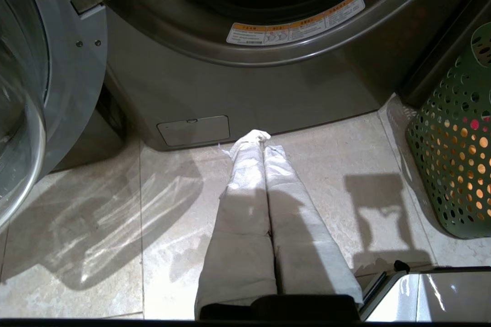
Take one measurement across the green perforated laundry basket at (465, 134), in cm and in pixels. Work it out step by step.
Actual size ≈ 37.8 cm
Edges: (465, 49), (465, 237)
Size in the image = 237 - 49 = 188 px
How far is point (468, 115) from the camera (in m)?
0.527
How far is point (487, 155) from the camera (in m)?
0.497
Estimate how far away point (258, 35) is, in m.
0.508
